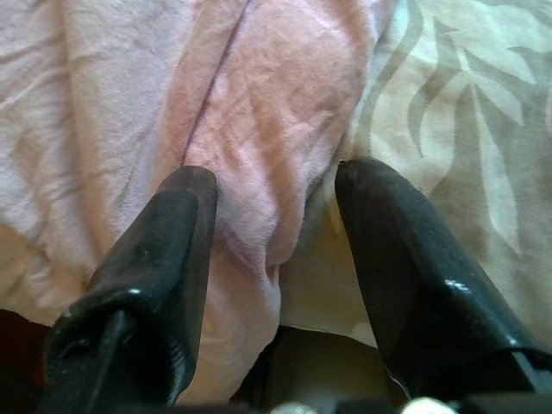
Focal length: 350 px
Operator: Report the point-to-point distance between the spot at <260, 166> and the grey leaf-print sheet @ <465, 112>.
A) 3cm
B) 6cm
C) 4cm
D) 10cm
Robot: B)
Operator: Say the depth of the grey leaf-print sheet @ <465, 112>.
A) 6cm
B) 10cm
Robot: B)
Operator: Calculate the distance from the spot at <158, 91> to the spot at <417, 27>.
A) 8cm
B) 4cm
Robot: A)
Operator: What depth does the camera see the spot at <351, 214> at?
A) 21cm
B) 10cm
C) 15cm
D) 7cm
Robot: B)
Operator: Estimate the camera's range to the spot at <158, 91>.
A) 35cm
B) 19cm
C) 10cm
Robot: C)
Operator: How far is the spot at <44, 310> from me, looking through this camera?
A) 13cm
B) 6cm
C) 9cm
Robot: A)
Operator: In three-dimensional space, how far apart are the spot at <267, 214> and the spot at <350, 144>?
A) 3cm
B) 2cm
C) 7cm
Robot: A)
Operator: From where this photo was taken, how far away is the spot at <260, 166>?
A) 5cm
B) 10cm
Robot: B)
